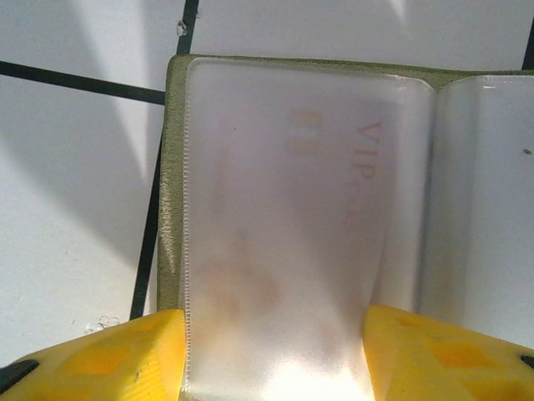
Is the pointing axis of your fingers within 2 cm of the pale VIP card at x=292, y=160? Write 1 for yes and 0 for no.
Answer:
0
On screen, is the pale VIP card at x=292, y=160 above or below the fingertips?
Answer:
above
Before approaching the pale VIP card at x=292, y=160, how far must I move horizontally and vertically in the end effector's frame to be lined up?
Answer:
right 0.5 cm, then up 4.4 cm
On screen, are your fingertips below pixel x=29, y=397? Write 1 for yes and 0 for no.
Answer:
0
